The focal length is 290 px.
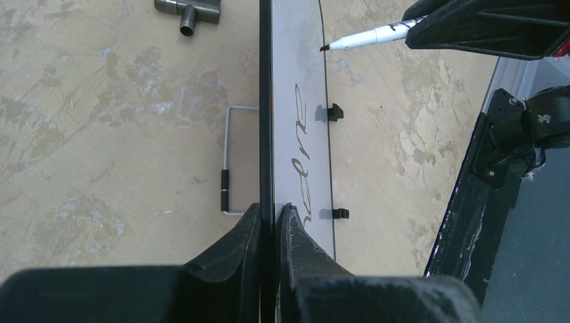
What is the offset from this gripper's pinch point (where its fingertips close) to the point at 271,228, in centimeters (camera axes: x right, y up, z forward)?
(0.1, -0.2, -3.1)

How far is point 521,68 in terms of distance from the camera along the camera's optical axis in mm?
608

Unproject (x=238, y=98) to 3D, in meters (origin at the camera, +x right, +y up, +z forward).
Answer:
(-0.073, 0.095, 0.418)

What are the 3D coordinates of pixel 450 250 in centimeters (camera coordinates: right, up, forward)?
(26.3, -14.1, 46.8)

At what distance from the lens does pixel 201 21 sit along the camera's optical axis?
1.388 ft

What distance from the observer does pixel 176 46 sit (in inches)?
15.97

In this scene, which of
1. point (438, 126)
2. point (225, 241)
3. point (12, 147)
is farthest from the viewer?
point (438, 126)

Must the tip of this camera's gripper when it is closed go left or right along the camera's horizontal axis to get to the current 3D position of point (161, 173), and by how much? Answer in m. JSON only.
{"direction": "left", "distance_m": 0.156}

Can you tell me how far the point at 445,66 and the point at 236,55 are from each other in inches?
15.71

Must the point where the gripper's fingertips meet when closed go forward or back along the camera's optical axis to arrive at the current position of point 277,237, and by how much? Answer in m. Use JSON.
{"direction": "back", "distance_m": 0.031}

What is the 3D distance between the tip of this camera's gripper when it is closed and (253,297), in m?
0.052

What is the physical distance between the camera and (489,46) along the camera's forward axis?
0.172 metres

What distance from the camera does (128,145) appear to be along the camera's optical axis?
36.3 centimetres

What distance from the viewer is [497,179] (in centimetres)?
52.2

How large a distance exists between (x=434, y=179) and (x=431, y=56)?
0.783ft

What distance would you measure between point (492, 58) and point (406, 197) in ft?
1.252

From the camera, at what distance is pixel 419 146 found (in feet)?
1.632

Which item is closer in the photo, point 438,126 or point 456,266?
point 456,266

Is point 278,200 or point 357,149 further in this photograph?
point 357,149

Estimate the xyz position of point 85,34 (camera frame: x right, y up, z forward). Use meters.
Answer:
(-0.268, 0.169, 0.374)

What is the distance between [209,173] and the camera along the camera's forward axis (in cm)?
38.6

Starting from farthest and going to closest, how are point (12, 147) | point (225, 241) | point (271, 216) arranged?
point (12, 147), point (271, 216), point (225, 241)

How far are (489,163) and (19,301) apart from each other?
0.630 meters

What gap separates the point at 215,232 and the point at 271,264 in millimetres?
281

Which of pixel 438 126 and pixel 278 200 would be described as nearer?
pixel 278 200

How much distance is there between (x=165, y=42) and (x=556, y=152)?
2.485ft

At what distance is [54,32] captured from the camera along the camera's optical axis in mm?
364
